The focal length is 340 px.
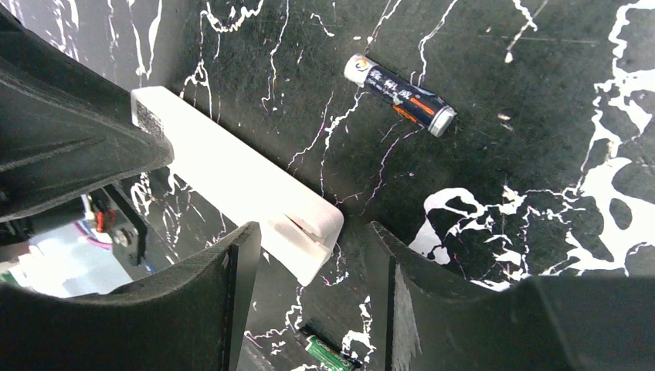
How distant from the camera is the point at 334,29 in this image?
0.425ft

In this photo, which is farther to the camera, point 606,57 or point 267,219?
point 267,219

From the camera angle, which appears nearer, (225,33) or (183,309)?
(183,309)

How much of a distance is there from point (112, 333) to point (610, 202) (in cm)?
12.6

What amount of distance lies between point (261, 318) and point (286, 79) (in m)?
0.173

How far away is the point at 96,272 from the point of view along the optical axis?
0.484 meters

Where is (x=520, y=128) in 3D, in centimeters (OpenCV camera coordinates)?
(6.0, -1.9, 10.4)

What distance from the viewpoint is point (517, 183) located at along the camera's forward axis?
0.110 meters

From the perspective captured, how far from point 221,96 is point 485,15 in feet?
0.440

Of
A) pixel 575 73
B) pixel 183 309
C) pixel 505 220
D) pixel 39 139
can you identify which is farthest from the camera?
pixel 39 139

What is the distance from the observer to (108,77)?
251 millimetres

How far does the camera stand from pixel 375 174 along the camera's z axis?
0.142 m

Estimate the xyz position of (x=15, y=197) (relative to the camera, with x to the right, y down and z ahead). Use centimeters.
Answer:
(-14.3, 0.4, 15.1)

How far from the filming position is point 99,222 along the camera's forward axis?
0.353 meters

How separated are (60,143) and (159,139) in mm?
44

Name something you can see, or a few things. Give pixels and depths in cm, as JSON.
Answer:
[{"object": "remote", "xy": [239, 178], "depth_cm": 16.6}, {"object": "green battery", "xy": [332, 354], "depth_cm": 19.8}]

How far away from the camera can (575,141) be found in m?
0.097

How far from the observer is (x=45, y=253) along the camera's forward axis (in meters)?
0.635
